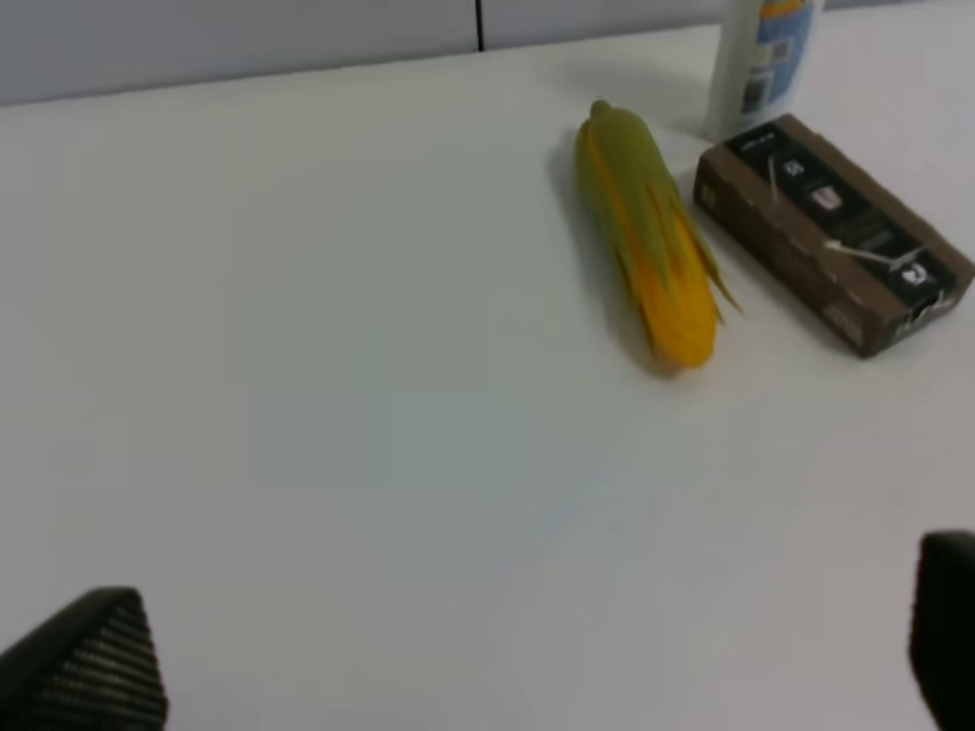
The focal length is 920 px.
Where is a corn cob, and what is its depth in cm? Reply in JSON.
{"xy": [648, 230], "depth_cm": 52.6}
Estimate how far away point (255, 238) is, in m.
0.58
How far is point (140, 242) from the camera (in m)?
0.58
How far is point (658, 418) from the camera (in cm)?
50.6
